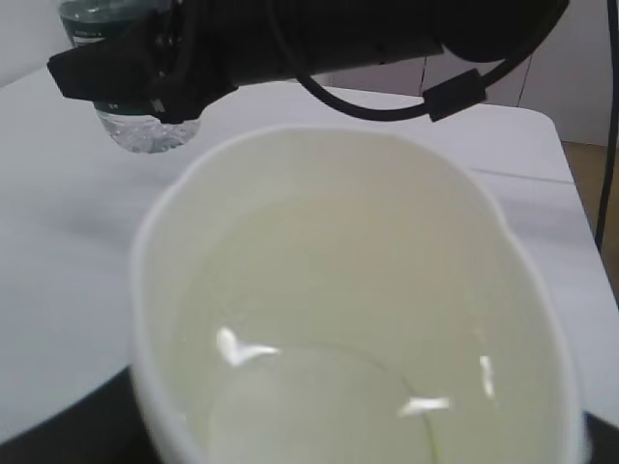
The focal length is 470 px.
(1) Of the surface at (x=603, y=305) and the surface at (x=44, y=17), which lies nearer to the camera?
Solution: surface at (x=603, y=305)
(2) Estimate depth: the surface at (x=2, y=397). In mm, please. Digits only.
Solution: 213
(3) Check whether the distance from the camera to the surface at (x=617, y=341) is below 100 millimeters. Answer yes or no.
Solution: No
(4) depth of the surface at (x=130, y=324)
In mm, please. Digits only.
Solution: 248
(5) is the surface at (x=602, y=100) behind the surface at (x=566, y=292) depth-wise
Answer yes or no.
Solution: Yes
